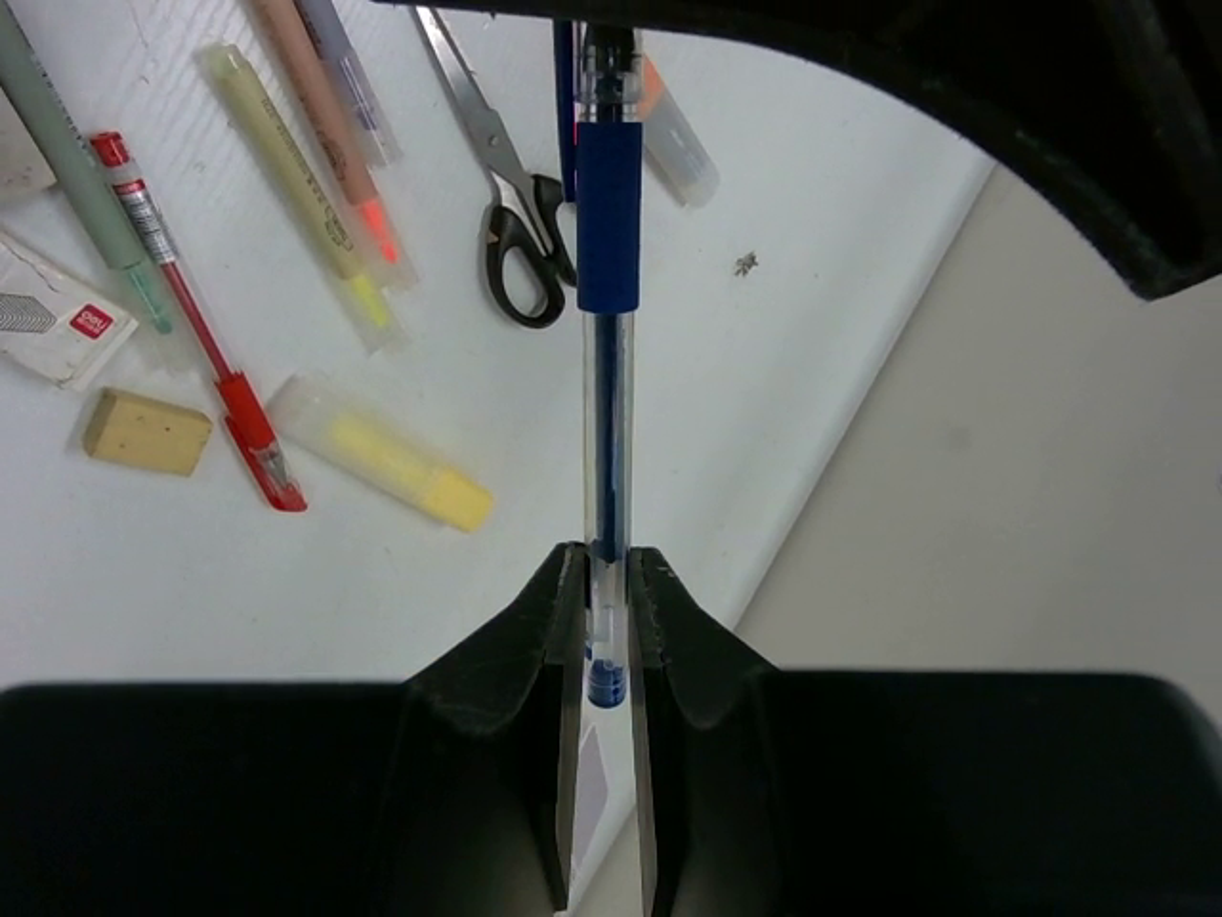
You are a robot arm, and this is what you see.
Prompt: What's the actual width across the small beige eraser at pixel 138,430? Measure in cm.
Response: About 2.4 centimeters.

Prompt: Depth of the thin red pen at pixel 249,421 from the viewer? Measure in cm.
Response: About 27.1 centimeters.

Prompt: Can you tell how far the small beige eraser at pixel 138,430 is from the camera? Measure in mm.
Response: About 243 millimeters.

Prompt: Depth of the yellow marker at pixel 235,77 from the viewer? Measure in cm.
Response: About 22.4 centimeters.

